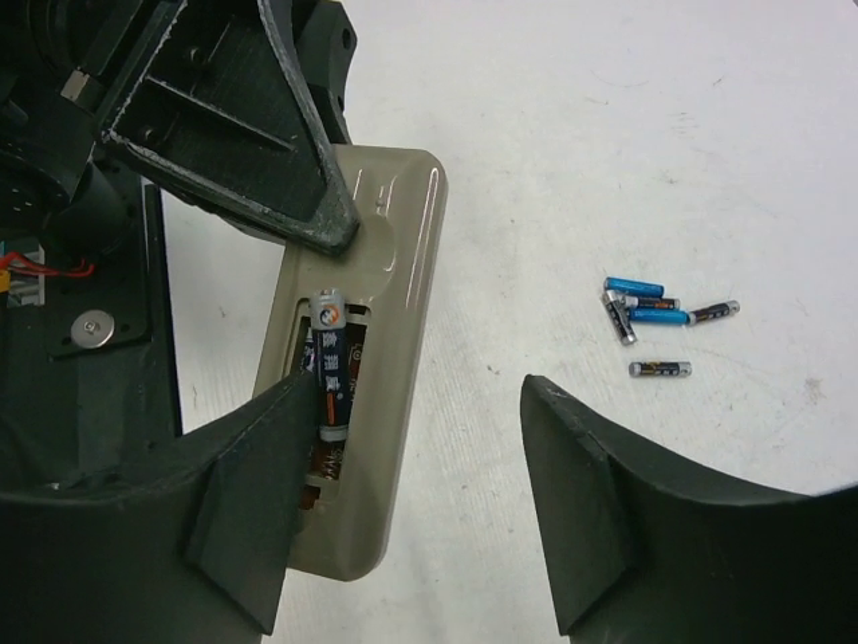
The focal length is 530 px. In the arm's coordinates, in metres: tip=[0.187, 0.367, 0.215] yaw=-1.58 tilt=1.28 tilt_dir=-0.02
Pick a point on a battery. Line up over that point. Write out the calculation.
Battery: at (725, 309)
Going straight down, the gripper lands at: (415, 392)
Offset right in the picture: about 0.236 m
Offset up in the picture: about 0.123 m
Picture right, in the arm's axes = (cos(yaw), sin(yaw)) = (cos(-1.58), sin(-1.58)) = (-0.009, -1.000)
Picture up, in the arm's axes = (-sin(yaw), cos(yaw)) = (1.000, -0.009)
Move = offset right * picture right + offset up * picture up = 0.236 * (-0.009, -1.000) + 0.123 * (1.000, -0.009) = (0.121, -0.237) m
Target = tip + move = (0.187, 0.367) + (0.121, -0.237) = (0.308, 0.130) m
Length of the move = sqrt(0.121^2 + (-0.237)^2) = 0.266 m
Lined up already (within 0.02 m)? 0.266 >= 0.02, so no
